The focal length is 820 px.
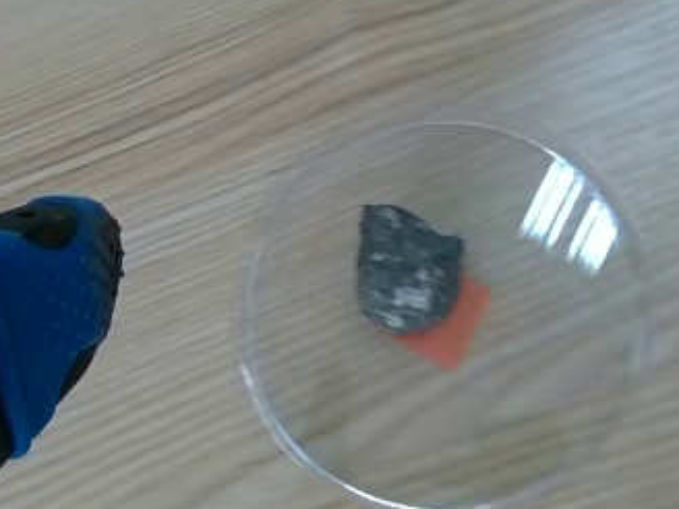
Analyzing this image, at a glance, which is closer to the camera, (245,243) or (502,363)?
(502,363)

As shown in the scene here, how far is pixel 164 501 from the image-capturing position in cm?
19.2

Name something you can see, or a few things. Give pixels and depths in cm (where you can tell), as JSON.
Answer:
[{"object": "grey stone", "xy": [406, 265], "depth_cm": 17.5}, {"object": "small clear dish", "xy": [317, 437]}]

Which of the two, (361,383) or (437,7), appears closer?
(361,383)

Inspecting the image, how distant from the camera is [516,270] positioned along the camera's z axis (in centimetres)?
19.0

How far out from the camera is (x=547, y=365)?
18.3 cm

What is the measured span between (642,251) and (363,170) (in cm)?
7.0

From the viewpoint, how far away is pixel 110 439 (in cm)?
19.9

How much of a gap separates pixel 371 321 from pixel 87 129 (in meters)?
0.10

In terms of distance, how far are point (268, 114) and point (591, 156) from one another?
8.3cm

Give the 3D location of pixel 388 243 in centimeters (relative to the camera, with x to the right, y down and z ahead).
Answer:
(1.1, -0.3, 17.6)

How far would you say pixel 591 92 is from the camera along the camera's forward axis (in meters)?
0.20

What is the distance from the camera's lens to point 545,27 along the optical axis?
0.676 feet

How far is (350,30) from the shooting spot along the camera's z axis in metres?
0.22

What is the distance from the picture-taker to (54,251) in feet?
0.33

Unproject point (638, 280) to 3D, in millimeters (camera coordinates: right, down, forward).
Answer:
(68, 6, 184)

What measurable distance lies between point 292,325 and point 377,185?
0.133 feet

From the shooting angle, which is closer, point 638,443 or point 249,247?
point 638,443
